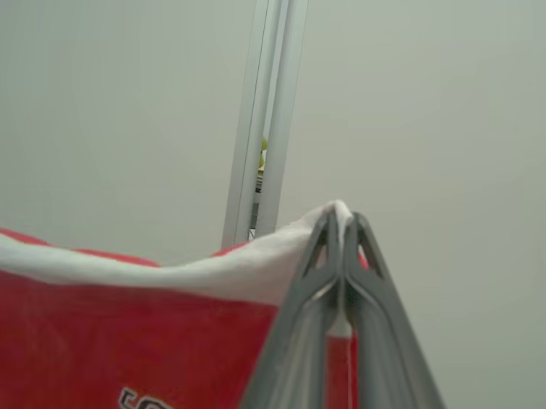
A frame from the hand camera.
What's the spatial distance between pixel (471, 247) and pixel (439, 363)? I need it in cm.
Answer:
Around 17.7 centimeters.
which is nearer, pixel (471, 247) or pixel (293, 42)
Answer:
The closer one is pixel (471, 247).
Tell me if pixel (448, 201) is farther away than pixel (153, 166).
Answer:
Nope.
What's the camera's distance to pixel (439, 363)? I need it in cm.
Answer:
Around 47.8 centimeters.
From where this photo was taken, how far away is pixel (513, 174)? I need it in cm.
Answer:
46.6 centimeters or so.
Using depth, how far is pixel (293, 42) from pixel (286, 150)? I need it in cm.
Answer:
Somewhere around 17.1 centimeters.
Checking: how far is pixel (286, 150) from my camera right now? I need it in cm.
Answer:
Roughly 55.2 centimeters from the viewpoint.
